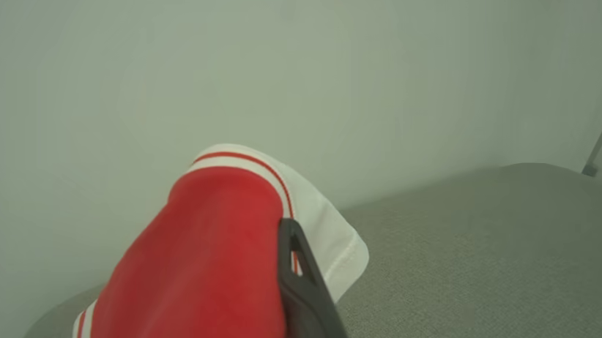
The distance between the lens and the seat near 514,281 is 371 millimeters.
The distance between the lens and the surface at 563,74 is 652 millimeters.
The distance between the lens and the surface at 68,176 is 345 millimeters.
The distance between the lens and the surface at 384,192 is 548 millimeters.
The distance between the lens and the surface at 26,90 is 301 millimeters.
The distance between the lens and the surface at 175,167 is 392 millimeters.
